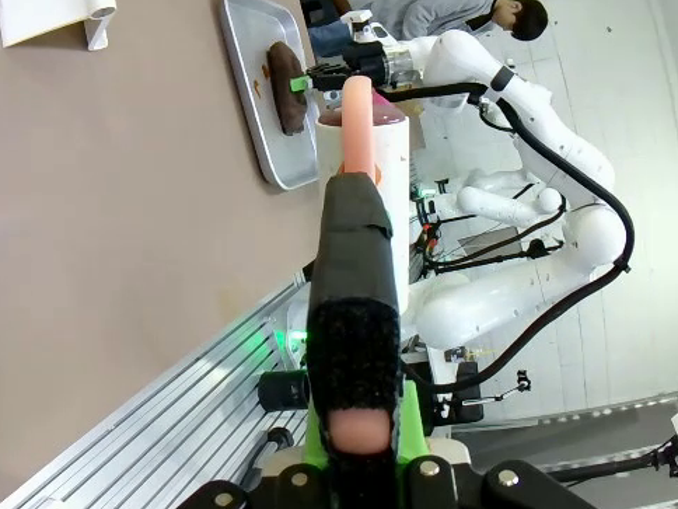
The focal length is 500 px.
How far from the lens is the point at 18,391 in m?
0.335

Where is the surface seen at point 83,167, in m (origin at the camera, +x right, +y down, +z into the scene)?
(-0.248, -0.087, 0.446)

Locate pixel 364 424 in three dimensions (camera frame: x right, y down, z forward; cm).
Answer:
(0.5, 3.3, 9.5)

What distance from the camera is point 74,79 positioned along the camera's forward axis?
44.6cm

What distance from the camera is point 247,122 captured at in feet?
2.560

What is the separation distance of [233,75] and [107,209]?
0.379m

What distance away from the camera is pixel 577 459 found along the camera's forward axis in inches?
142.28

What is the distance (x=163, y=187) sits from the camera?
1.840ft

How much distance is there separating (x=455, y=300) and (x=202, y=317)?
512mm

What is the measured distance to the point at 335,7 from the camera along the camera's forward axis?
11.334 feet

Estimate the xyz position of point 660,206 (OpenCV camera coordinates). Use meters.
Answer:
(2.441, -0.401, 3.319)

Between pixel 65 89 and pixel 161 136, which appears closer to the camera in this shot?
pixel 65 89

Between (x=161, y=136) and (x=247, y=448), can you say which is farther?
(x=247, y=448)

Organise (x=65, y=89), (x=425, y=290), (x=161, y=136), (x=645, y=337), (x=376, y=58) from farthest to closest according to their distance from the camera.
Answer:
1. (x=645, y=337)
2. (x=425, y=290)
3. (x=376, y=58)
4. (x=161, y=136)
5. (x=65, y=89)

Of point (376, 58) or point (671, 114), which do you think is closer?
point (376, 58)

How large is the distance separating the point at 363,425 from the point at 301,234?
0.819m

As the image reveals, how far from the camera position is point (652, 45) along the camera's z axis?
2.990 m

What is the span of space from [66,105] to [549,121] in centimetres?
71.0

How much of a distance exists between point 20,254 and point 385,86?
731 millimetres

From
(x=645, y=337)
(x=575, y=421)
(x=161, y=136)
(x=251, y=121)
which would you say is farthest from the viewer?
(x=575, y=421)

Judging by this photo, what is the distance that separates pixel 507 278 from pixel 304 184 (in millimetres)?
415

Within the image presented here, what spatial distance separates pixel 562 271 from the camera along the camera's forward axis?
84.8cm

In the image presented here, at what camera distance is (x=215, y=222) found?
0.653m
